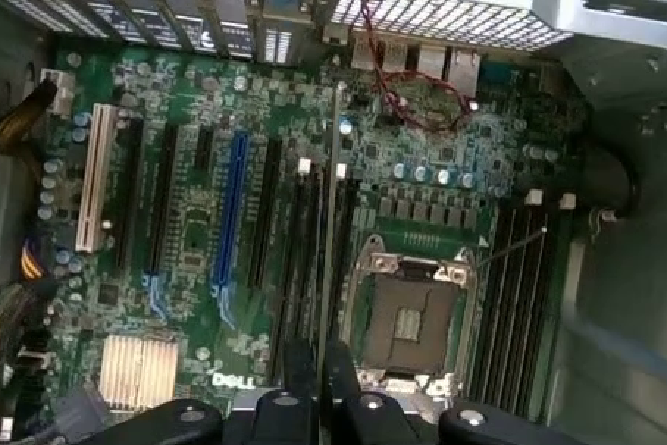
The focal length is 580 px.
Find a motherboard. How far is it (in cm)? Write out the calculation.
Location: (196, 240)
Edge pixels: (36, 227), (494, 236)
Size in the image = sqrt((494 - 36)^2 + (236 - 227)^2) = 458 px
Actual size ≈ 27.8 cm
Distance from the camera = focal length * actual size / size in the image = 580 * 27.8 / 458 = 35.2 cm
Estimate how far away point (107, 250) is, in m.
0.350
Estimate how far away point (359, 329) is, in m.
0.353
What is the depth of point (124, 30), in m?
0.309
